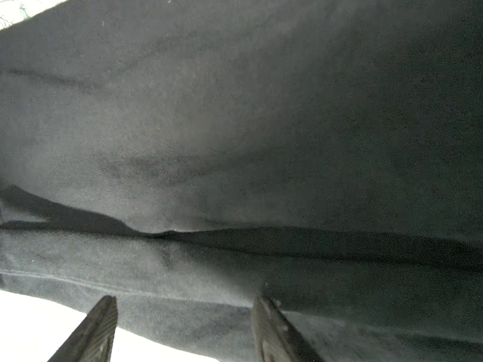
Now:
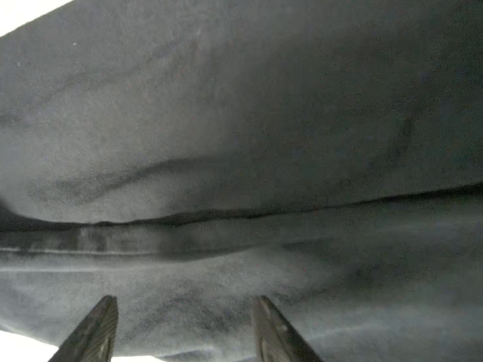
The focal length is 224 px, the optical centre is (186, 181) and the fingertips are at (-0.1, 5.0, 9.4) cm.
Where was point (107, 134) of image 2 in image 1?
[195, 110]
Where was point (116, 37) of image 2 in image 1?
out of view
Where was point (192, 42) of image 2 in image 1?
[330, 1]
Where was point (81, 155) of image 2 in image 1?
[162, 131]
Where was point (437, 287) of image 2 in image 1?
out of view
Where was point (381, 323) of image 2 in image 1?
out of view
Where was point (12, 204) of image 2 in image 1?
[82, 176]
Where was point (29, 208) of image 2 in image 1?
[100, 183]
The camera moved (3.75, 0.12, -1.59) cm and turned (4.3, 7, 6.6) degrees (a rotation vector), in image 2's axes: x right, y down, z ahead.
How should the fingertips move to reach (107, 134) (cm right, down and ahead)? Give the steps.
Match in image 1: (195, 110)
Lens distortion: small
Without the rotation = (195, 110) rotated by (-4.3, -7, -6.6) degrees = (161, 129)
Parallax in x = 161 - 107 = 54 px
Pixels from centre = 161 - 186 = -25 px
Depth = (focal length * move right - pixels from centre * move ahead) / parallax = (224 * 3.75 - (-25) * (-1.59)) / 54 = (840 - 39.75) / 54 = 800.25 / 54 = 14.8 cm
Right of the camera ~ -5.2 cm
Down from the camera ~ -2.9 cm
From the fingertips = (right, down, depth) - fingertips = (-5.2, -2.9, 14.8) - (-0.1, 5.0, 9.4) = (-5.1, -7.9, 5.4) cm
Between the fingers? no
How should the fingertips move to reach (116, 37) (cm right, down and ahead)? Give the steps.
Match in image 1: out of view, so can't triangulate
Depth ~ 13.7 cm
Right of the camera ~ -4.3 cm
Down from the camera ~ -8.3 cm
From the fingertips = (right, down, depth) - fingertips = (-4.3, -8.3, 13.7) - (-0.1, 5.0, 9.4) = (-4.2, -13.3, 4.3) cm
Between the fingers? no
